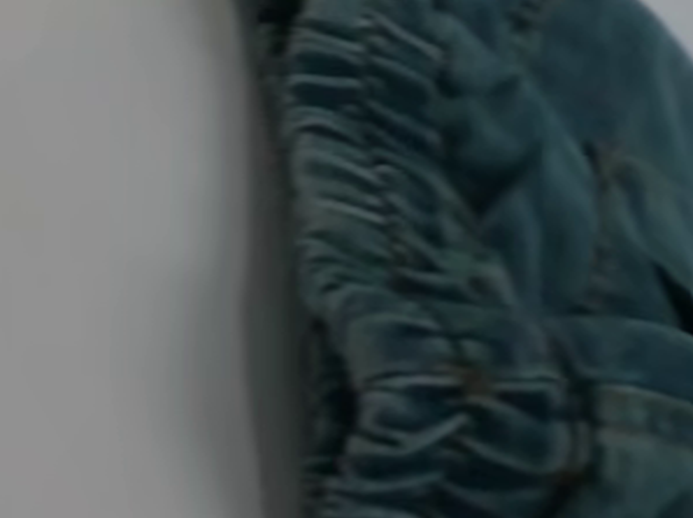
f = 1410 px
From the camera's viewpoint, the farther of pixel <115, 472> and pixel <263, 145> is pixel <263, 145>.
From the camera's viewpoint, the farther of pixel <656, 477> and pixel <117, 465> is pixel <656, 477>.
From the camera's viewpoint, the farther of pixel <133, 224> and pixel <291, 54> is pixel <291, 54>.
